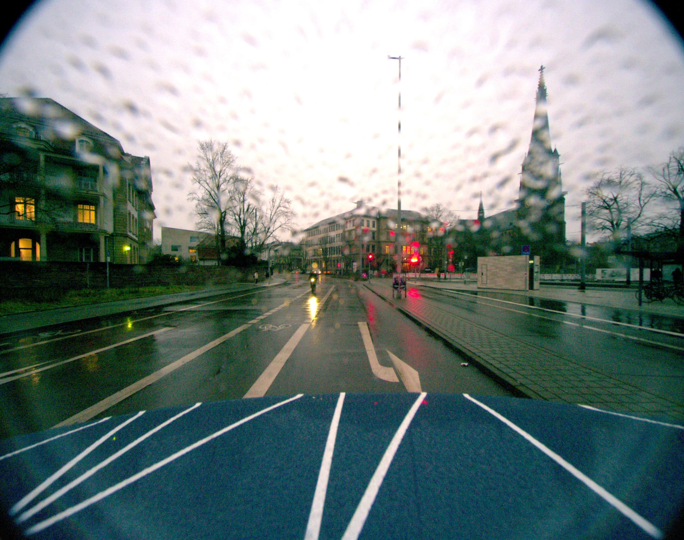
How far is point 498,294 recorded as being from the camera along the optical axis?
65.5ft

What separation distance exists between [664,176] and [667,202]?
303 inches

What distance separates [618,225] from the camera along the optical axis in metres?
44.7

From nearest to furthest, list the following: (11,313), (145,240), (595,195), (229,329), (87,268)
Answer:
(229,329), (11,313), (87,268), (145,240), (595,195)

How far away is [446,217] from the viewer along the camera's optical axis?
2637 inches

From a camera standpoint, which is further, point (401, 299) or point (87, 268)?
point (87, 268)

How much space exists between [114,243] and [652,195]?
8384cm

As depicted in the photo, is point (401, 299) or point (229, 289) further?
point (229, 289)

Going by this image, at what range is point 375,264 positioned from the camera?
79023mm

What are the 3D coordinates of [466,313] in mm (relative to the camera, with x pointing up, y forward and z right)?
(-1567, 9281, 4779)

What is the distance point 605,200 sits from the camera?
43555 millimetres

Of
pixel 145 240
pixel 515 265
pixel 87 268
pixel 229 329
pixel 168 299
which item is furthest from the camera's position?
pixel 145 240

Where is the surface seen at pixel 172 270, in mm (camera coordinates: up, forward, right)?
(199, 25172, -17881)

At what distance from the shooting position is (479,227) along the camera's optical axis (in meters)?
67.2

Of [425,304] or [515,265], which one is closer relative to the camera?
[425,304]

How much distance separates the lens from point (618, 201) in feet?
151

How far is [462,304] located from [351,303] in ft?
17.9

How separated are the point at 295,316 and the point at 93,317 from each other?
765 cm

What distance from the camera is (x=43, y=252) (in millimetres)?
27592

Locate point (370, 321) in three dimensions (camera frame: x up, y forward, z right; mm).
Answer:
(-1614, 7982, 906)

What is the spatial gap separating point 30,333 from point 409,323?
36.2ft

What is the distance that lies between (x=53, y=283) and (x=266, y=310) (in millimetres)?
21724

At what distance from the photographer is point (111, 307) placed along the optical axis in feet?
37.2
